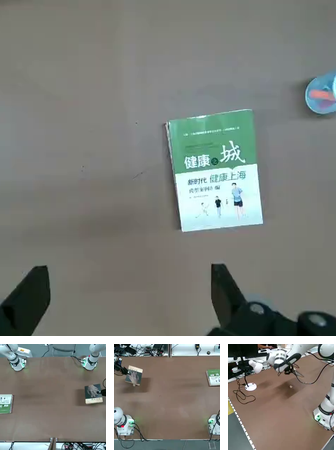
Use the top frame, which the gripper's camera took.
(1) fingers -> the green-and-white book at [215, 169]: lateral, vertical, depth?
Solution: 5.9 inches right, 0.2 inches up and 16.7 inches forward, gripper frame.
